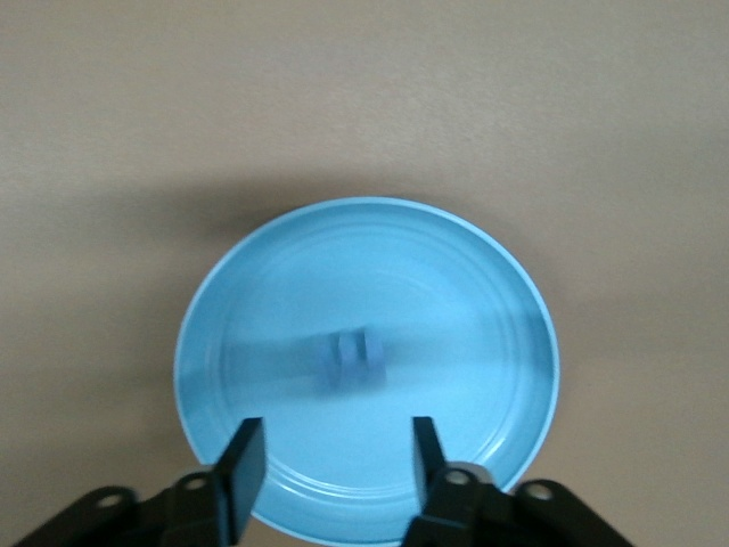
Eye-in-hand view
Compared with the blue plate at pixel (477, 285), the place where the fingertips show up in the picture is lower.
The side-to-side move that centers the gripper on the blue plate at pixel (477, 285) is 6.9 cm right.
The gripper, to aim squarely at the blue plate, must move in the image up.
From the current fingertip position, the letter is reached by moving 0.3 cm right, 0.4 cm up and 7.6 cm forward.
